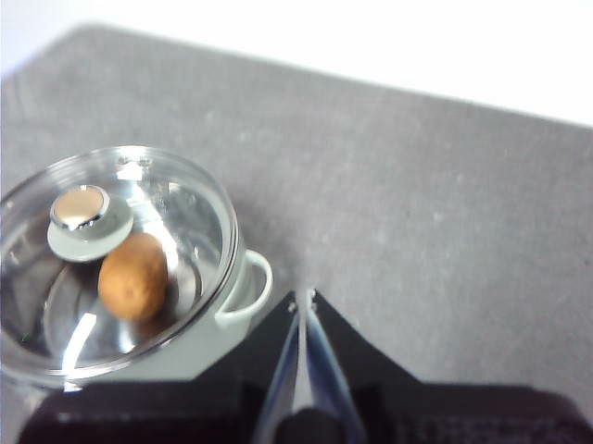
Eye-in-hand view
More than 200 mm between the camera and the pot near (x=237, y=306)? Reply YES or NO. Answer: YES
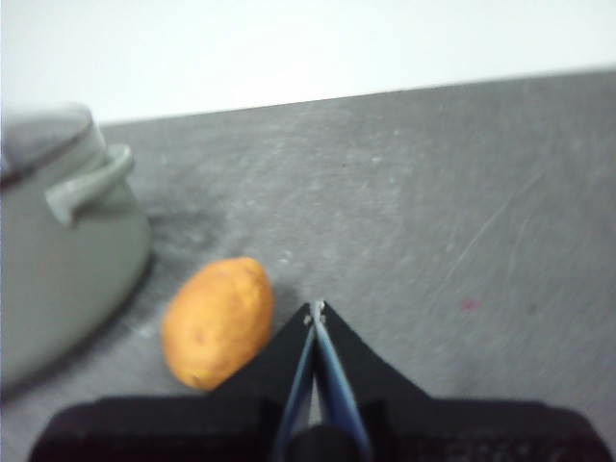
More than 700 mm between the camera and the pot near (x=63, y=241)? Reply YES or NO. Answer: NO
